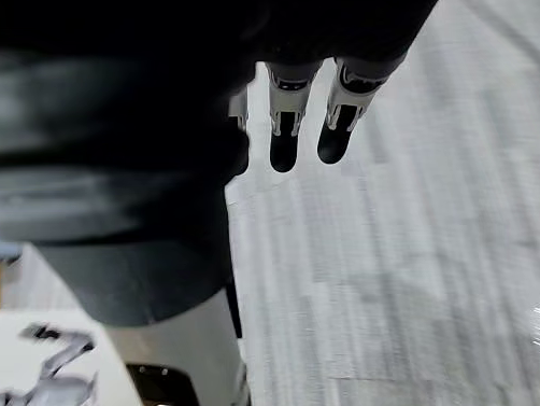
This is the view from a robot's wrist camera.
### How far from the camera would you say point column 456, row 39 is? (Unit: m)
roughly 0.611 m

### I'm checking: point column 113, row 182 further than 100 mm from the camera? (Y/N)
N

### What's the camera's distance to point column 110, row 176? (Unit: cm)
roughly 4.8 cm

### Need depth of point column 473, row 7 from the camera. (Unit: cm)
roughly 60.4 cm

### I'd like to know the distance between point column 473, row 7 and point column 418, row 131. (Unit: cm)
roughly 23.3 cm

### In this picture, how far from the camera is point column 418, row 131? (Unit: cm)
roughly 62.1 cm

